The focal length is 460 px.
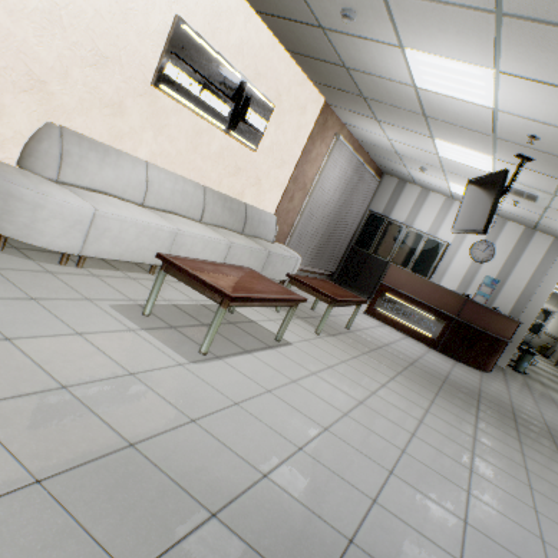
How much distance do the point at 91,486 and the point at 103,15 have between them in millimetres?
4232

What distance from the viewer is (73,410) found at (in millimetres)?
2069

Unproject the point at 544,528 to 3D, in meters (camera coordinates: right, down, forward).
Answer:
(1.87, 1.78, 3.29)

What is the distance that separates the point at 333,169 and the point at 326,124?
3.85ft

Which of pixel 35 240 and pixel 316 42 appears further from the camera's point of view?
pixel 316 42

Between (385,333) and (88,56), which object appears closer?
(88,56)

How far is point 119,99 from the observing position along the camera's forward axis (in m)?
4.80

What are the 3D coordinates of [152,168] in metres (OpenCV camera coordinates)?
(-1.50, -1.28, 5.37)

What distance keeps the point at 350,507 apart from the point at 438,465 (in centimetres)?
142

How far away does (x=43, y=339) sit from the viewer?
2587 millimetres

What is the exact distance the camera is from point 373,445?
3.32m

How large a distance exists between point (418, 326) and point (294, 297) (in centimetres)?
555

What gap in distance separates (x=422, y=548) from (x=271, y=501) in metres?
0.86

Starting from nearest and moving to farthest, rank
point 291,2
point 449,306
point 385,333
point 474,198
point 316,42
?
point 291,2 < point 316,42 < point 474,198 < point 385,333 < point 449,306

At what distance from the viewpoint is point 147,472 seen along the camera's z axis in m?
1.90

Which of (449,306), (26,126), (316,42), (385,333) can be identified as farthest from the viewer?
(449,306)

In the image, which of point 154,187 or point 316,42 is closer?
point 154,187

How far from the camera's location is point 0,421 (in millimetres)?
1777

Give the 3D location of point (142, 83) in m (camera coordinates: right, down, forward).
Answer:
(-1.48, -2.07, 4.97)

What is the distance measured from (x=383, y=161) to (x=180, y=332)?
9.11 m

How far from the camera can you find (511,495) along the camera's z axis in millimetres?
3617

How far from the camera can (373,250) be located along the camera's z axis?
12.7 metres

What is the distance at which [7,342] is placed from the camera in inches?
93.6
